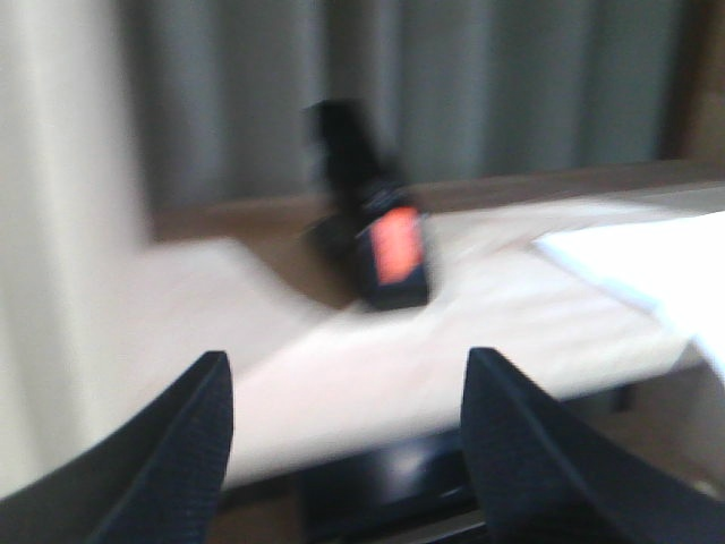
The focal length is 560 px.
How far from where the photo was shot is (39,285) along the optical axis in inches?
7.04

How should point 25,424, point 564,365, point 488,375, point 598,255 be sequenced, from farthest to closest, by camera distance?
1. point 598,255
2. point 564,365
3. point 25,424
4. point 488,375

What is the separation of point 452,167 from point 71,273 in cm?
52.1

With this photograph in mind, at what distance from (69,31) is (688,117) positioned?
0.635m

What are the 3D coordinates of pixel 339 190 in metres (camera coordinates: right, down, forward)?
(-0.004, -0.033, 0.318)

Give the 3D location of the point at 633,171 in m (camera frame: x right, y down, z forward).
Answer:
(0.289, -0.077, 0.562)

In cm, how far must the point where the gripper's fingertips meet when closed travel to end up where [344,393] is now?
12.2

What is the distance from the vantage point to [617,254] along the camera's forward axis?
1.222 ft

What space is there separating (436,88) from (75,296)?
0.470 m

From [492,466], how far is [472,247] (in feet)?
0.930

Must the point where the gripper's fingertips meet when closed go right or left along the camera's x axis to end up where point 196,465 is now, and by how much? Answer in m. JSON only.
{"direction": "left", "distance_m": 0.027}

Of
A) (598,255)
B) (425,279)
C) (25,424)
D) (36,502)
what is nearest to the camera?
(36,502)

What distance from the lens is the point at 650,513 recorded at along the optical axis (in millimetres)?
65

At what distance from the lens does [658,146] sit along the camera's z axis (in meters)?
0.646

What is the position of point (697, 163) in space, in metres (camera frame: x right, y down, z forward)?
(0.366, -0.088, 0.582)

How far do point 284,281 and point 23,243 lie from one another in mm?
178

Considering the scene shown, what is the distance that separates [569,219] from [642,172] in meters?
0.177

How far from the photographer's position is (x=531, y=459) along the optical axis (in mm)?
92

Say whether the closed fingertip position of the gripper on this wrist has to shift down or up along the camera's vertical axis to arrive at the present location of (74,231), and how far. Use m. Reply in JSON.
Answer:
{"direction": "up", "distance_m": 0.035}

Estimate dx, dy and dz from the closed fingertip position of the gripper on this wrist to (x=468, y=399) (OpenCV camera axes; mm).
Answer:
(26, 3, 1)

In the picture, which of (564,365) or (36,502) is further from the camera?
(564,365)

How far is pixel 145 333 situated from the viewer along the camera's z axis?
0.287 metres

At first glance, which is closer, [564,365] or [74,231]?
[74,231]

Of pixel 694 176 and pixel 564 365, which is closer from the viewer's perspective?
pixel 564 365

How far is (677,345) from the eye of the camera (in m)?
0.271

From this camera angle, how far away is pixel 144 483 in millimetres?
76

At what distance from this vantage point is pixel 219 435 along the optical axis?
114 millimetres
